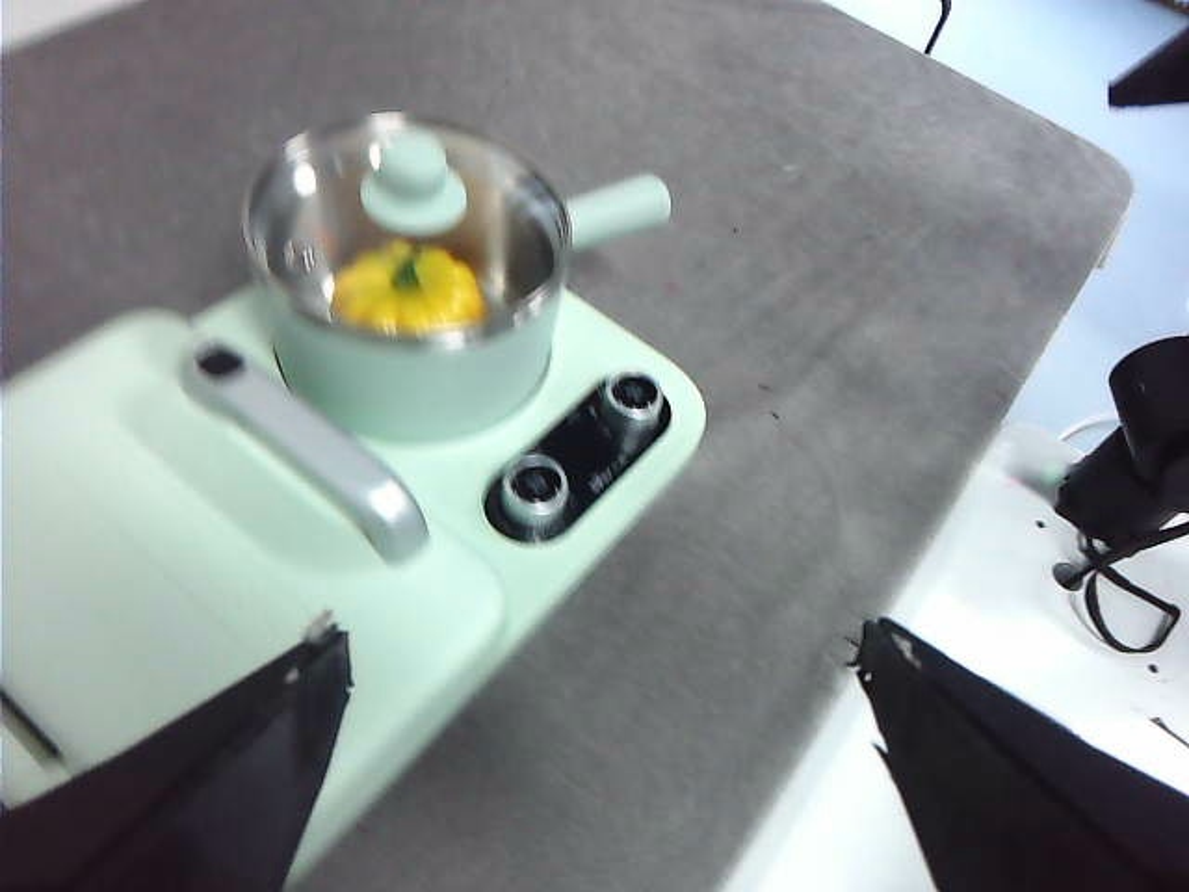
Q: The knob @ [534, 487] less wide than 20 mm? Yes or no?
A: no
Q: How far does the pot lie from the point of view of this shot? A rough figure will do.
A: 428 mm
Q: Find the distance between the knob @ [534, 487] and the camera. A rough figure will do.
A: 432 mm
